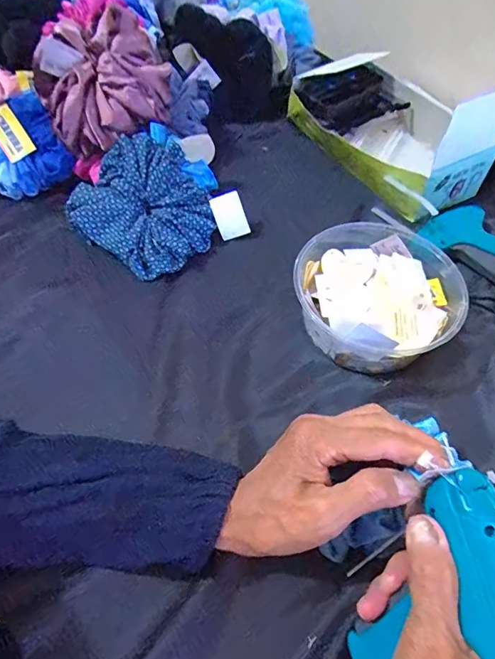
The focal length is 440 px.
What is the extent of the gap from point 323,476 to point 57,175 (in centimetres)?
44.2

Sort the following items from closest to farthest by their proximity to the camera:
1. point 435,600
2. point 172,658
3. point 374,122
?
point 435,600
point 172,658
point 374,122

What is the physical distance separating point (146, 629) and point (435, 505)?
190mm

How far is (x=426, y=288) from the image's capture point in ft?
1.268

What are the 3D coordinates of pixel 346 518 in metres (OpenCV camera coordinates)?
(0.052, 0.100, 0.226)

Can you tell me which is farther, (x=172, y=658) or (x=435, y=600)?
(x=172, y=658)

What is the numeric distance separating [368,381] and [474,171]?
0.292 m

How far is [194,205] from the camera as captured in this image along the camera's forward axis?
1.500ft

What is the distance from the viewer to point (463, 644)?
20.3 centimetres

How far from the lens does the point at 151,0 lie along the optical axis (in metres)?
0.636

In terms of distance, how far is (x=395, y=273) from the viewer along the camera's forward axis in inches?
15.62

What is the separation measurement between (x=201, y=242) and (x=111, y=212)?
9.1 cm

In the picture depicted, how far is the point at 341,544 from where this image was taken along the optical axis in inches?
10.79

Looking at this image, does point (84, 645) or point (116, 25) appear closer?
point (84, 645)

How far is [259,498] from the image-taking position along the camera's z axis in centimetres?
24.6

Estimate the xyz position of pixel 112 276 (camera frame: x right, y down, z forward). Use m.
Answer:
(-0.132, -0.052, 0.440)

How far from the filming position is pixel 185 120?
0.530 metres

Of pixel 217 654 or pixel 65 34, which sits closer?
pixel 217 654

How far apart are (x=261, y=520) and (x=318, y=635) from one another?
9.2 cm

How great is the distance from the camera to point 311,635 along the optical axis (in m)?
0.264

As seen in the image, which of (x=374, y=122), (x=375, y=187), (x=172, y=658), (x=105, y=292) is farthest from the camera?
(x=374, y=122)

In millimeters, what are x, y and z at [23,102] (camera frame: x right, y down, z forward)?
(-239, -242, 494)

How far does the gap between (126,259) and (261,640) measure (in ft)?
1.108
